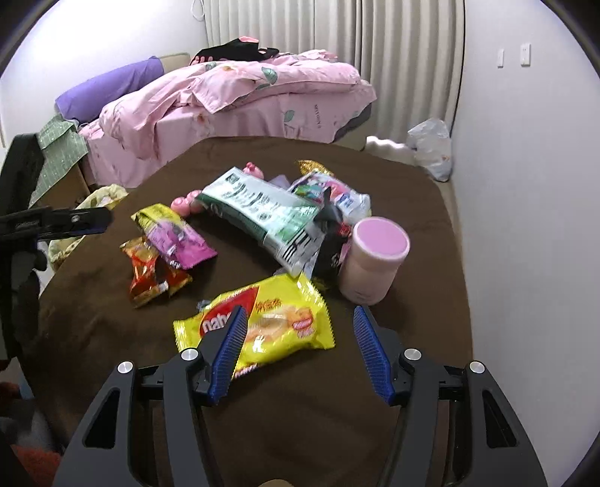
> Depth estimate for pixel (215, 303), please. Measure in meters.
0.173 m.
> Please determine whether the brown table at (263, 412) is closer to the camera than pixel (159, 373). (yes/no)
No.
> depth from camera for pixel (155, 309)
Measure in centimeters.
18.9 cm.
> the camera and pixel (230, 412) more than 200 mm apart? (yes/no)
No.
